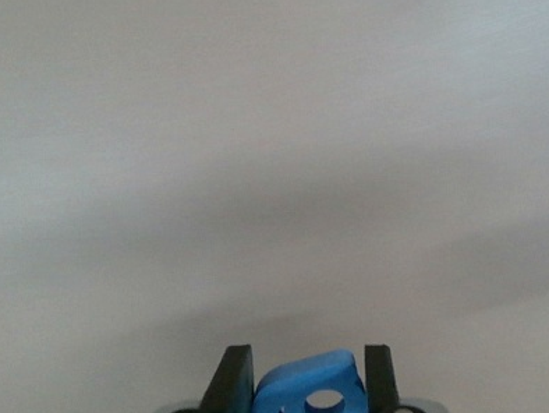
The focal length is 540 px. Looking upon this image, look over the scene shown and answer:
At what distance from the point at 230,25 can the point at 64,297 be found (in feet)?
0.50

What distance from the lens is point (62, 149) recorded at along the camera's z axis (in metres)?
0.26

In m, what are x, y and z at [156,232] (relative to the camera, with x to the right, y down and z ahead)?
(-0.054, 0.012, 0.259)

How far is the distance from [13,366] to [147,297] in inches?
3.15

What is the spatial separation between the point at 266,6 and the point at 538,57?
0.12 meters

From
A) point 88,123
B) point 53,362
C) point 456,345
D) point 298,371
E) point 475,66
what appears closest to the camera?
point 298,371

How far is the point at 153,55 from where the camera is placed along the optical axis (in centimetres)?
24.6

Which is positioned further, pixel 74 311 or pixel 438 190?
pixel 74 311

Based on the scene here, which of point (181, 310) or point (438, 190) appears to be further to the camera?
point (181, 310)

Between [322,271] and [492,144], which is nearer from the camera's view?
[492,144]

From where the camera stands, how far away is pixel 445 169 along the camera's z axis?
0.23m

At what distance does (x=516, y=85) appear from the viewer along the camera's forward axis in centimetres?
21.4

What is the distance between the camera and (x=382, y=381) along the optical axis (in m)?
0.14

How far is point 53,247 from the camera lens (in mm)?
272

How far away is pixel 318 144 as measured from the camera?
236 mm

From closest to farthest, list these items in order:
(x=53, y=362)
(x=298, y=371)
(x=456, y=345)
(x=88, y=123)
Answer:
1. (x=298, y=371)
2. (x=456, y=345)
3. (x=88, y=123)
4. (x=53, y=362)

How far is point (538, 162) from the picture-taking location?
217 millimetres

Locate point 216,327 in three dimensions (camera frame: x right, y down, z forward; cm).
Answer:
(-2.6, 5.6, 26.1)

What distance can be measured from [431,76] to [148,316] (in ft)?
0.56

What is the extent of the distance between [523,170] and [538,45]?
0.05m

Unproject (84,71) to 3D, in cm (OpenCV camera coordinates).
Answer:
(-8.6, -6.2, 25.4)

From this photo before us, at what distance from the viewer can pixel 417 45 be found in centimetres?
22.0

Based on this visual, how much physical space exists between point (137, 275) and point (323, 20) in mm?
145
